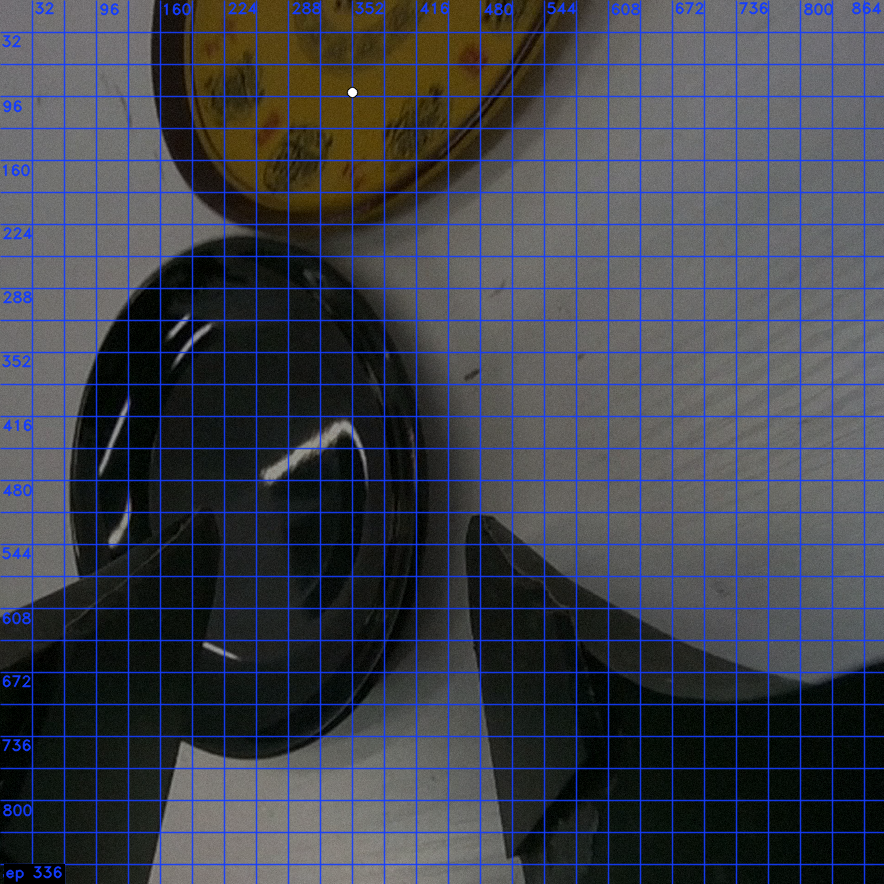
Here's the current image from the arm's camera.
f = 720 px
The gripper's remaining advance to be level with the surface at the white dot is 4.9 inches.
